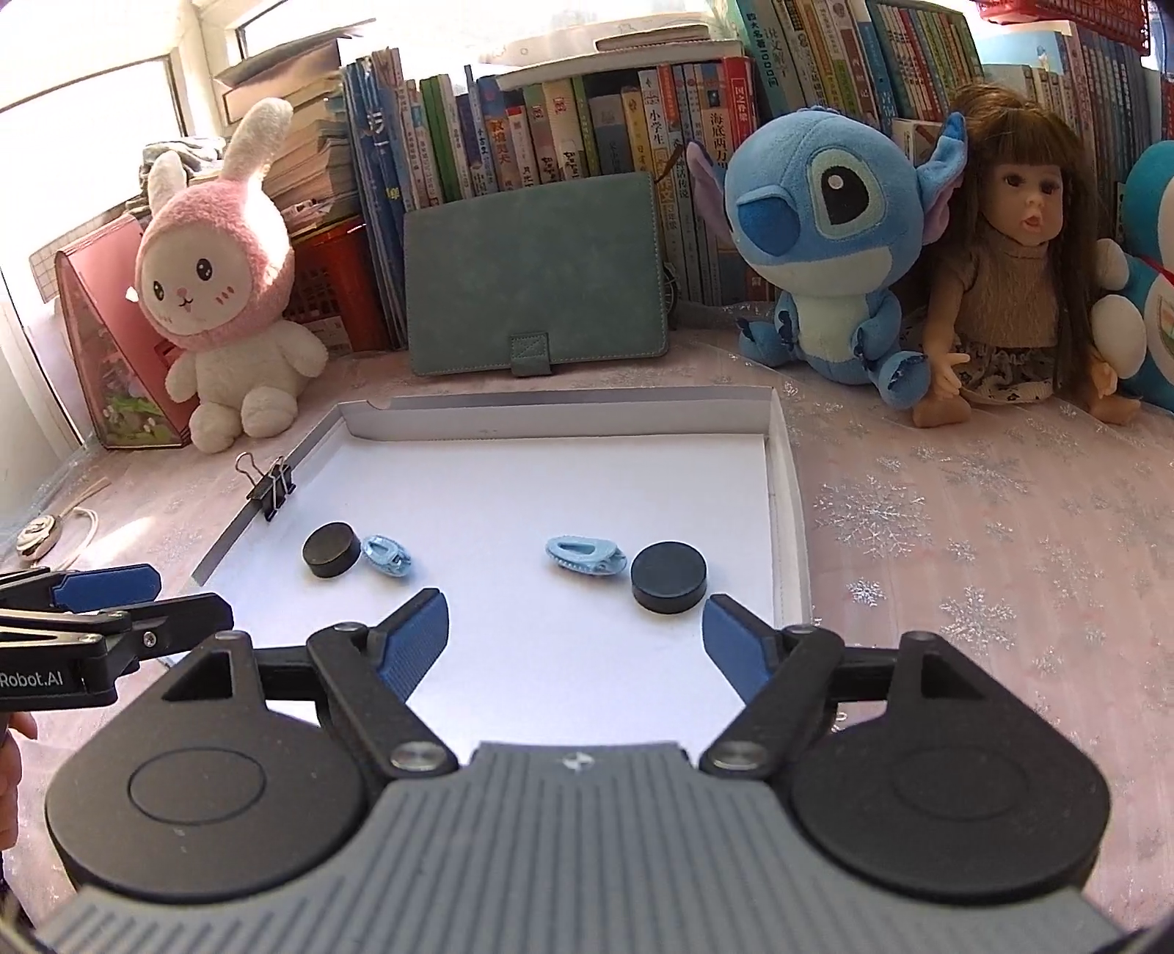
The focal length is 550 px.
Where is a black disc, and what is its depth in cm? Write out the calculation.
Location: (666, 571)
Edges: (630, 577), (706, 577)
Apparent size = 706 - 630 = 76 px
Actual size: about 3.2 cm
Distance from the camera = focal length * actual size / apparent size = 550 * 3.2 / 76 = 23.2 cm
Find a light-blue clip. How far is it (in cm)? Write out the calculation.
Location: (580, 555)
Edges: (546, 551), (627, 561)
Apparent size = sqrt((627 - 546)^2 + (561 - 551)^2) = 82 px
Actual size: about 3.7 cm
Distance from the camera = focal length * actual size / apparent size = 550 * 3.7 / 82 = 24.8 cm
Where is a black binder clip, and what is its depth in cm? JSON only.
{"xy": [271, 488], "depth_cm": 29.9}
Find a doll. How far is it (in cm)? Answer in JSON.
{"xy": [1012, 266], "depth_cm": 26.3}
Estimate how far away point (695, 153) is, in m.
0.355
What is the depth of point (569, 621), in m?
0.231
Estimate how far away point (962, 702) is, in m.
0.057
